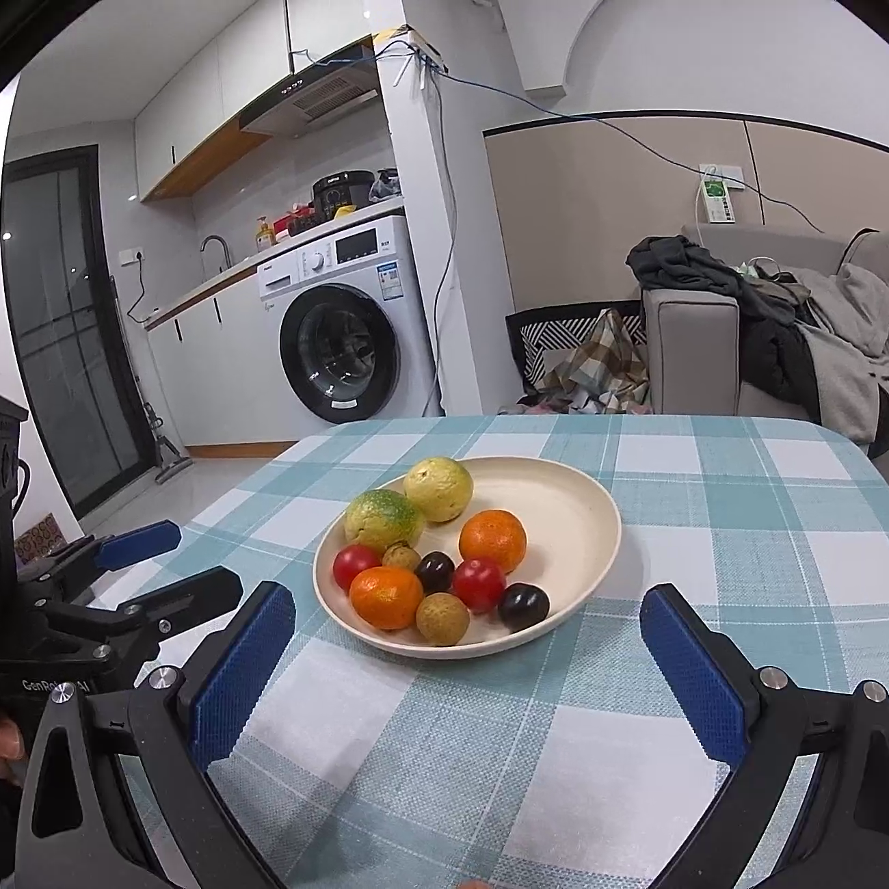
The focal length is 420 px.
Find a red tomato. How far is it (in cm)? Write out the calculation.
Pixel: (480, 578)
Edge pixels: (461, 562), (498, 602)
Size in pixels = √((498 − 461)² + (602 − 562)²) = 54 px
True size ≈ 2.8 cm
Distance from the camera = focal length × true size ÷ size in pixels = 420 × 2.8 ÷ 54 = 21.8 cm
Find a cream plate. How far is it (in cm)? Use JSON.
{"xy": [567, 513], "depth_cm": 28.7}
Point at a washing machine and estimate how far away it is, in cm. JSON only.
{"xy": [351, 344], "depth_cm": 146.9}
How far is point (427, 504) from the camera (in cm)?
29.0
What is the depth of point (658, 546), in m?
0.249
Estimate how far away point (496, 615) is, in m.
0.222
